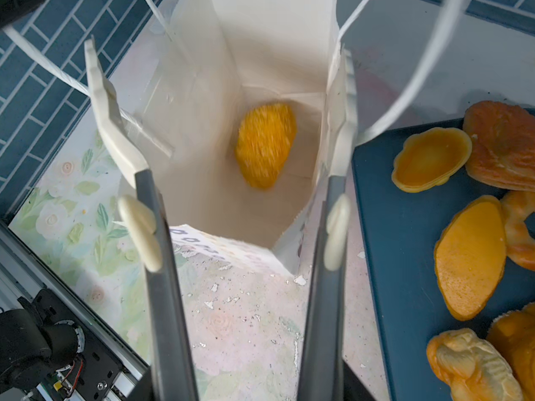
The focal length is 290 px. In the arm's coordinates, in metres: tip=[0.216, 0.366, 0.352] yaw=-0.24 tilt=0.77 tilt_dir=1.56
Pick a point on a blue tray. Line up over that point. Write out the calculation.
Blue tray: pixel (401, 295)
Where the gripper would land: (240, 373)
Error right in the picture ≈ 0.146 m
Error up in the picture ≈ 0.024 m
Picture right, in the arm's axes = (cos(yaw), sin(yaw)) = (cos(-0.24), sin(-0.24)) = (0.971, -0.238)
Picture up, in the arm's axes = (-sin(yaw), cos(yaw)) = (0.238, 0.971)
Move = error right · picture right + error up · picture up = 0.146 · (0.971, -0.238) + 0.024 · (0.238, 0.971) = (0.147, -0.011) m
Goal = tip + move = (0.216, 0.366) + (0.147, -0.011) = (0.363, 0.355) m
Length of the move = √(0.147² + (-0.011)²) = 0.147 m
Already lined up (within 0.02 m)? 0.147 ≥ 0.02, so no
